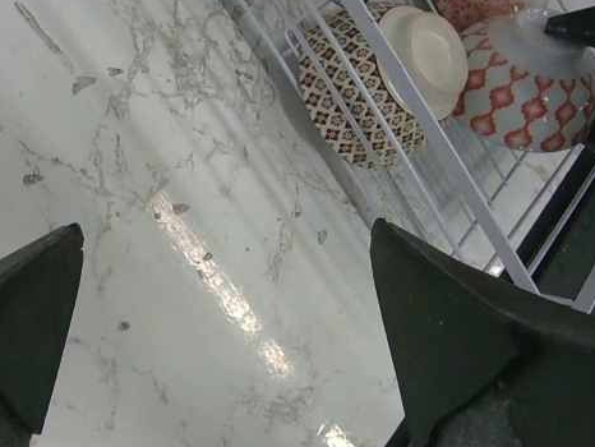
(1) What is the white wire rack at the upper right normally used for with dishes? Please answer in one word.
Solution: Drying
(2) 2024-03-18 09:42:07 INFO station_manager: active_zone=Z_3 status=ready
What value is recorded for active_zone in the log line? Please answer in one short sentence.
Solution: The recorded active_zone value is Z_3.
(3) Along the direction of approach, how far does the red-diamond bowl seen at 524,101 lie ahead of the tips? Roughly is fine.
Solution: 16 centimetres
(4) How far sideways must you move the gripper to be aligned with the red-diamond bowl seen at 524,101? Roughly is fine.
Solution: right by 19 centimetres
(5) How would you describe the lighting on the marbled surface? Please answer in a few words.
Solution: Dim, with bright reflected glare
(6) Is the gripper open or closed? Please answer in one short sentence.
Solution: The gripper is open.
